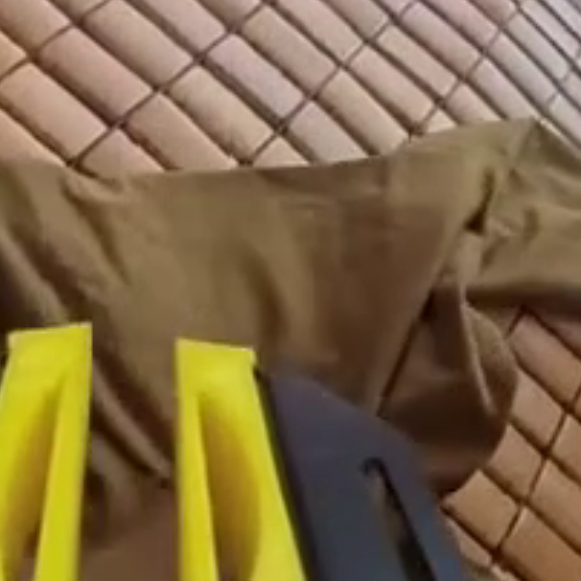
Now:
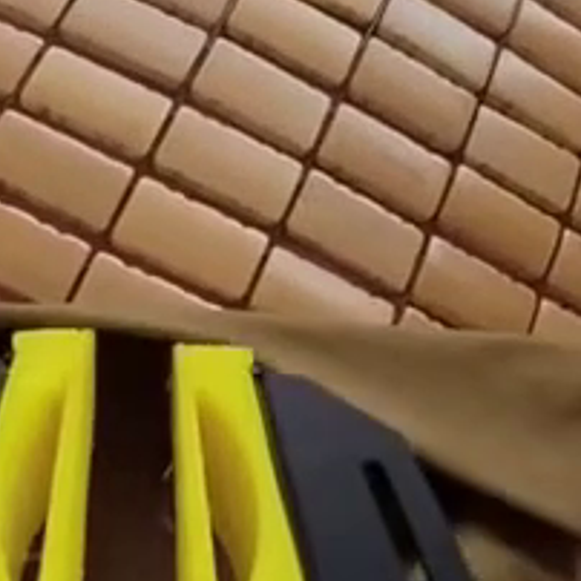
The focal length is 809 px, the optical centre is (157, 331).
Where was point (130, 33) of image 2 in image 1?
[254, 77]
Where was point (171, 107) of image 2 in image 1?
[271, 135]
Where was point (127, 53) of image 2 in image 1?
[249, 89]
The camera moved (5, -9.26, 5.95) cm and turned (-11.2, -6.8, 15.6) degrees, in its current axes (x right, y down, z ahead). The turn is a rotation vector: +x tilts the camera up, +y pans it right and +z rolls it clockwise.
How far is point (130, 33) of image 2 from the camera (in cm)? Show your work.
Same point in image 1: (254, 77)
Lens distortion: too large to triangulate
Depth by eye ≈ 25.7 cm
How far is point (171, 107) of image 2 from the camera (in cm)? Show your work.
Same point in image 1: (271, 135)
Lens distortion: small
Without the rotation = (271, 135) rotated by (11.2, 6.8, -15.6) degrees = (297, -88)
Disparity in y = -88 − 107 = -195 px
Pixels from centre = -88 − 331 = -419 px
Depth = (focal length × move down − pixels from centre × move ahead) ÷ disparity = (809 × (-9.26) − (-419) × 5.95) ÷ (-195) = (-7491.34 − (-2493.05)) ÷ (-195) = -4998.29 ÷ (-195) = 25.6 cm
